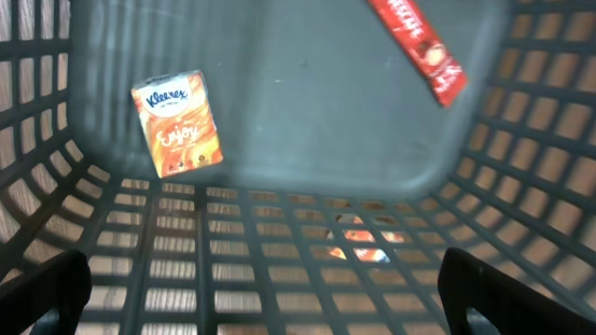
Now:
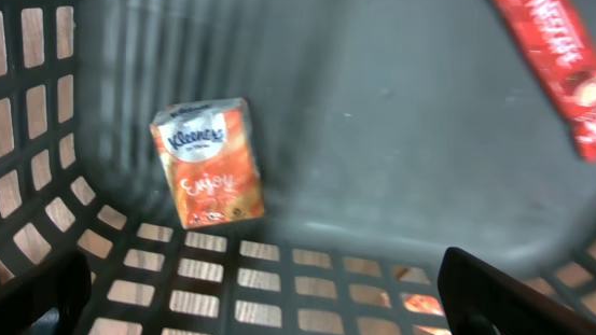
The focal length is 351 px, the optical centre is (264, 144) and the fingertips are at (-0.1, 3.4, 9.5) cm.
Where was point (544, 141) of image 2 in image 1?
[414, 93]
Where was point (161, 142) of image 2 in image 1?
[140, 102]
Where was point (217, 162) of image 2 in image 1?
[185, 116]
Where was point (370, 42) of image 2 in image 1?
[287, 25]
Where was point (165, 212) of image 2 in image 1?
[141, 170]
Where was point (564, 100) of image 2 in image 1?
[420, 62]
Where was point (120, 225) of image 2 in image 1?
[105, 179]
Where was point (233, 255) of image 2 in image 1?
[201, 196]
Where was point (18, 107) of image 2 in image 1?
[17, 71]
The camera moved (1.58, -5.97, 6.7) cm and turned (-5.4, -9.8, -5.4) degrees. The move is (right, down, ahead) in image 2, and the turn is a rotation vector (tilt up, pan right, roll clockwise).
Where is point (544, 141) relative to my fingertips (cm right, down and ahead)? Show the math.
Same point in image 1: (414, 93)
Lens distortion: small
Without the rotation = (414, 93) rotated by (5.4, 9.8, 5.4) degrees = (501, 71)
Disparity in y = 71 − 141 = -70 px
Pixels from centre = 71 − 144 = -73 px
Depth = (focal length × move down − pixels from centre × move ahead) ÷ disparity = (351 × (-5.97) − (-73) × 6.7) ÷ (-70) = (-2095.47 − (-489.1)) ÷ (-70) = -1606.37 ÷ (-70) = 22.9 cm
Right of the camera ≈ 18.5 cm
Down from the camera ≈ -0.2 cm
From the fingertips = (right, down, depth) − fingertips = (18.5, -0.2, 22.9) − (-0.1, 3.4, 9.5) = (18.6, -3.6, 13.4) cm
Would closing now pinch that exact spot? no
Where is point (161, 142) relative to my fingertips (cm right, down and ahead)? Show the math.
Same point in image 1: (140, 102)
Lens distortion: small
Without the rotation = (140, 102) rotated by (5.4, 9.8, 5.4) degrees = (209, 62)
Disparity in y = 62 − 142 = -80 px
Pixels from centre = 62 − 144 = -82 px
Depth = (focal length × move down − pixels from centre × move ahead) ÷ disparity = (351 × (-5.97) − (-82) × 6.7) ÷ (-80) = (-2095.47 − (-549.4)) ÷ (-80) = -1546.07 ÷ (-80) = 19.3 cm
Right of the camera = (x − centre x) × depth ÷ focal length = (161 − 264) × 19.3 ÷ 351 = -5.7 cm
Down from the camera = (y − centre y) × depth ÷ focal length = (142 − 144) × 19.3 ÷ 351 = -0.1 cm
From the fingertips = (right, down, depth) − fingertips = (-5.7, -0.1, 19.3) − (-0.1, 3.4, 9.5) = (-5.6, -3.5, 9.8) cm
Would closing now pinch that exact spot? no
